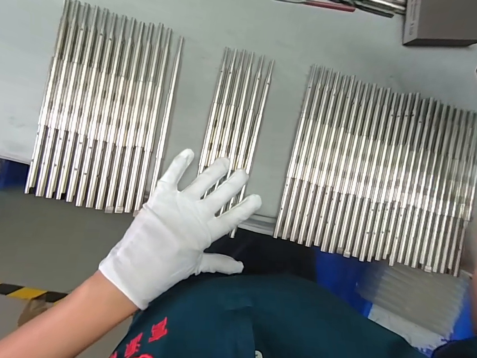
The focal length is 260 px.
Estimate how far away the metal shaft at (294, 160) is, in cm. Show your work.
Opposite edges: (316, 65), (276, 237)
Real span: about 21.0 cm
Span in the image = sqrt((316 - 276)^2 + (237 - 65)^2) = 177 px
Distance from the camera = focal length * real span / span in the image = 260 * 21.0 / 177 = 30.8 cm
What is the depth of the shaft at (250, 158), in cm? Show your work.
Opposite edges: (271, 59), (230, 235)
Real span: about 21.3 cm
Span in the image = sqrt((271 - 230)^2 + (235 - 59)^2) = 181 px
Distance from the camera = focal length * real span / span in the image = 260 * 21.3 / 181 = 30.6 cm
